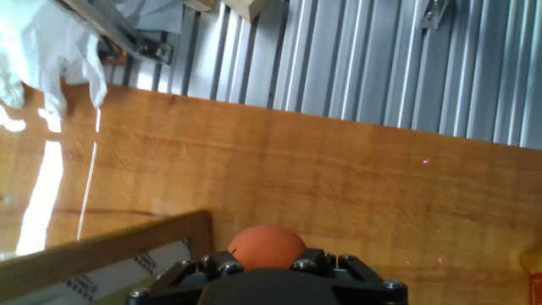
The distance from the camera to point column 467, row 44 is 0.551m.
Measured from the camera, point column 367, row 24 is 0.545m away.
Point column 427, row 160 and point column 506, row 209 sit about 0.131m from each other.
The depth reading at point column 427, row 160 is 0.536m.
